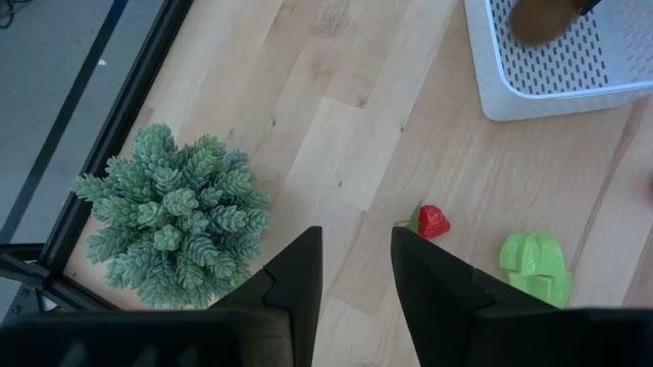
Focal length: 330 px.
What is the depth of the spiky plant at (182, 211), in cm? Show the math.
Actual size ≈ 13.2 cm
Opposite edges: (107, 271), (247, 162)
Size in pixels = √((247 - 107)² + (271 - 162)²) = 177 px
Distance from the camera = focal length · actual size / size in pixels = 330 · 13.2 / 177 = 24.6 cm
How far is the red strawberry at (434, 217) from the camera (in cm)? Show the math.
Actual size ≈ 2.8 cm
Opposite edges: (434, 206), (434, 237)
Size in pixels = 237 - 206 = 31 px
Distance from the camera = focal length · actual size / size in pixels = 330 · 2.8 / 31 = 29.8 cm
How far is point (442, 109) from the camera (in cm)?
33.4
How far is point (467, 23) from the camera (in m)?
0.339
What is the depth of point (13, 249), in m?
0.392
